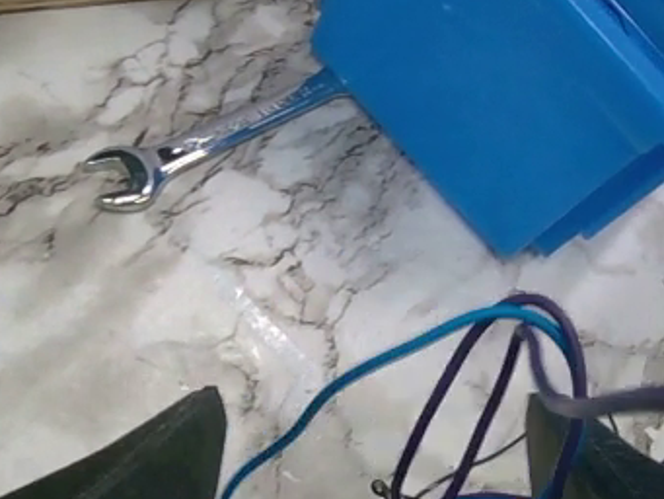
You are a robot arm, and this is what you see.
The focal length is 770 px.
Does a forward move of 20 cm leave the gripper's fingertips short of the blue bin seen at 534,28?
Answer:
Nope.
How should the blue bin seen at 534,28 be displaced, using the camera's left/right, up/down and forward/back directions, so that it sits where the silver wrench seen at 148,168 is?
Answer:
Left 13.5 cm, down 4.1 cm, forward 2.7 cm.
